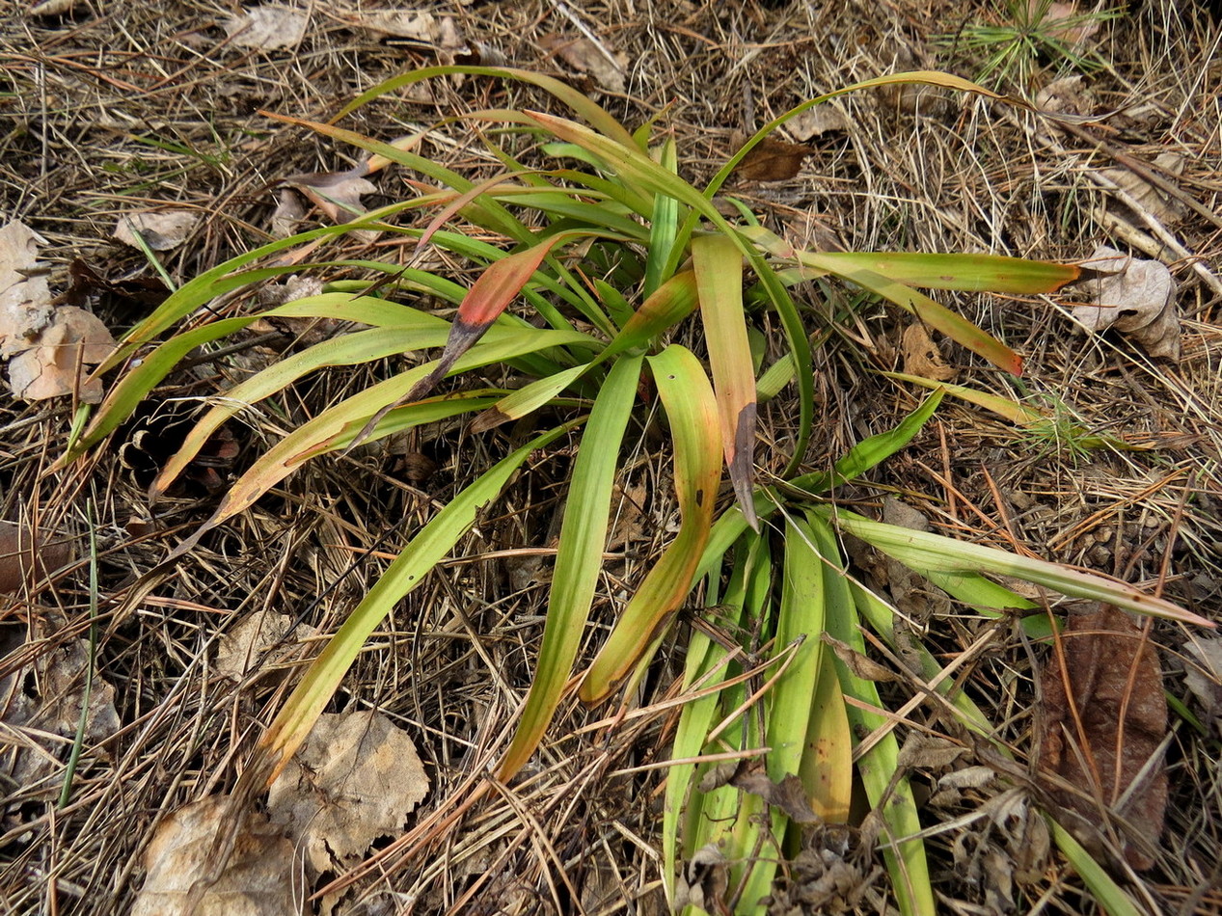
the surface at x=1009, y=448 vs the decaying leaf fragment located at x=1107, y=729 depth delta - 2.7 in
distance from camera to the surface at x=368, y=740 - 11.6 in
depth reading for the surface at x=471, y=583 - 12.6 in
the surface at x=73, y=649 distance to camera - 12.4 in
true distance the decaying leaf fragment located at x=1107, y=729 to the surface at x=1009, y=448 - 4.3 in
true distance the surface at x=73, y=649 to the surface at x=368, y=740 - 4.6 in
